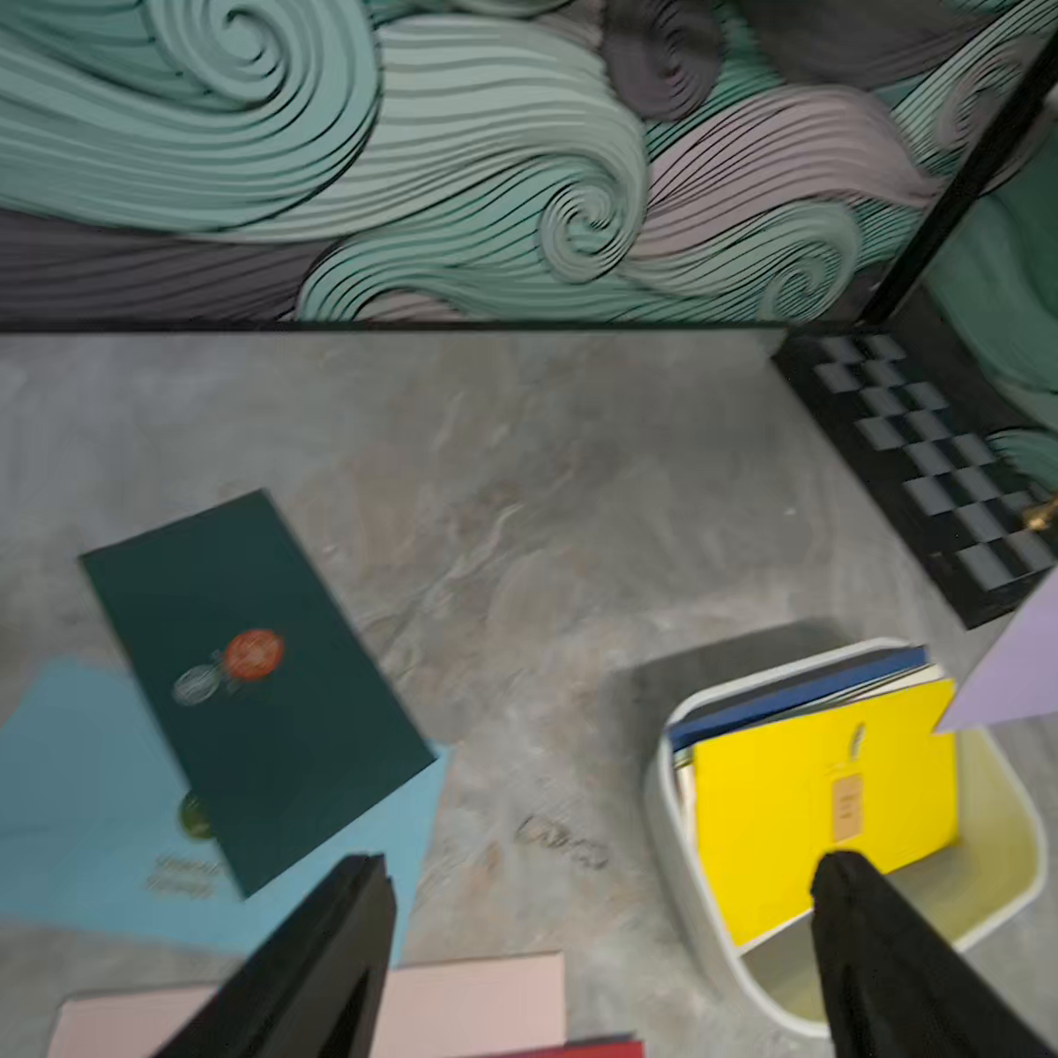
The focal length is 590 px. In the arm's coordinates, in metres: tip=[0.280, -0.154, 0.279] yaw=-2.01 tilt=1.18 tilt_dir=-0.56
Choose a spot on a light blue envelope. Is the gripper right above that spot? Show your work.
Light blue envelope: at (41, 825)
Spot straight below the gripper: (445, 1002)
Error right in the picture ≈ -0.202 m
Error up in the picture ≈ 0.060 m
Picture right, in the arm's axes = (cos(yaw), sin(yaw)) = (cos(-2.01), sin(-2.01)) = (-0.425, -0.905)
Picture up, in the arm's axes = (-sin(yaw), cos(yaw)) = (0.905, -0.425)
Move = error right × picture right + error up × picture up = -0.202 × (-0.425, -0.905) + 0.060 × (0.905, -0.425) = (0.140, 0.157) m
New position = tip + move = (0.280, -0.154) + (0.140, 0.157) = (0.420, 0.003) m
Distance to move = √(0.140² + 0.157²) = 0.210 m
Lined up (within 0.02 m)? 0.210 ≥ 0.02, so no
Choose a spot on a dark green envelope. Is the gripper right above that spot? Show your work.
Dark green envelope: at (253, 686)
Spot straight below the gripper: (445, 1002)
Error right in the picture ≈ -0.134 m
Error up in the picture ≈ 0.136 m
Picture right, in the arm's axes = (cos(yaw), sin(yaw)) = (cos(-2.01), sin(-2.01)) = (-0.425, -0.905)
Picture up, in the arm's axes = (-sin(yaw), cos(yaw)) = (0.905, -0.425)
Move = error right × picture right + error up × picture up = -0.134 × (-0.425, -0.905) + 0.136 × (0.905, -0.425) = (0.180, 0.063) m
New position = tip + move = (0.280, -0.154) + (0.180, 0.063) = (0.460, -0.091) m
Distance to move = √(0.180² + 0.063²) = 0.191 m
Lined up (within 0.02 m)? 0.191 ≥ 0.02, so no
